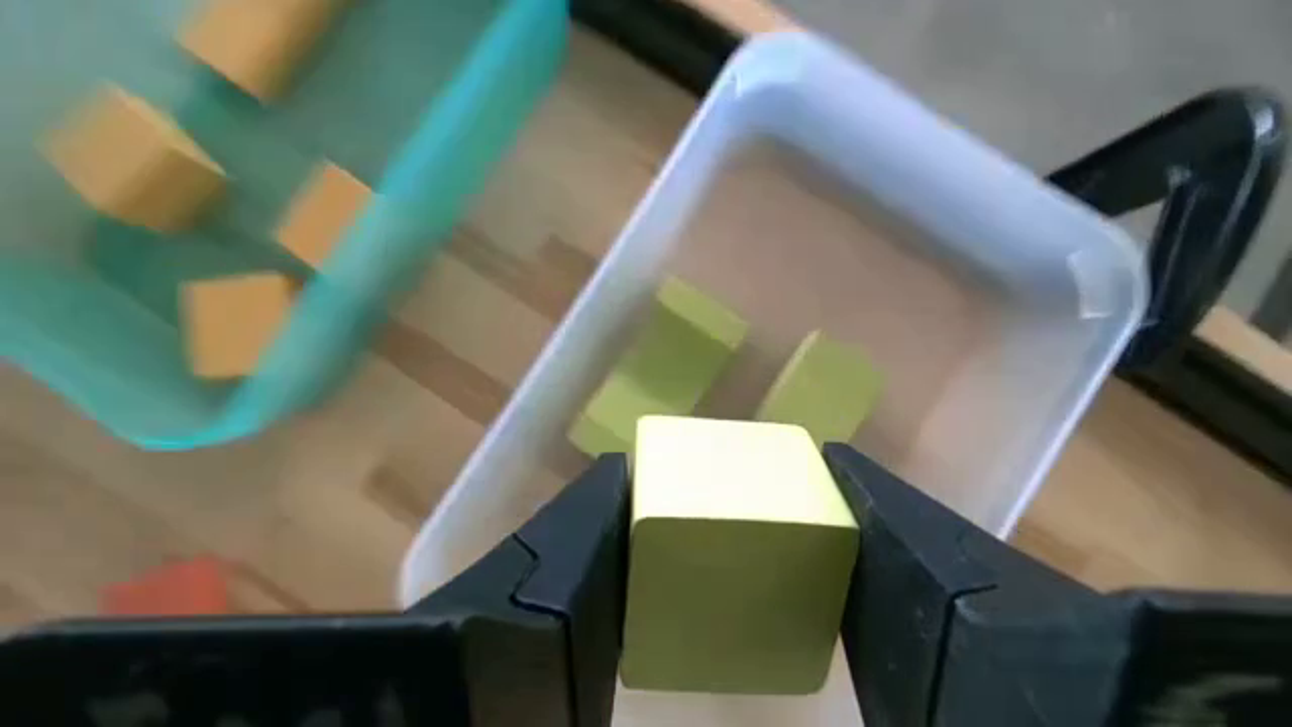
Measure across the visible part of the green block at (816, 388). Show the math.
True size ≈ 3.3 cm
Edges: (783, 368), (865, 419)
Size in the image = √((865 - 783)² + (419 - 368)²) = 97 px
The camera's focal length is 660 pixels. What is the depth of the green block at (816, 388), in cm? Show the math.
Depth = focal length · true size / size in the image = 660 · 3.3 / 97 = 22.5 cm
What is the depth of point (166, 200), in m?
0.218
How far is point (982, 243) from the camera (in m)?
0.223
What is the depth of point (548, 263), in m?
0.238
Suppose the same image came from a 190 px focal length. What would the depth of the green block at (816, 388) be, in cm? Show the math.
Depth = focal length · true size / size in the image = 190 · 3.3 / 97 = 6.5 cm
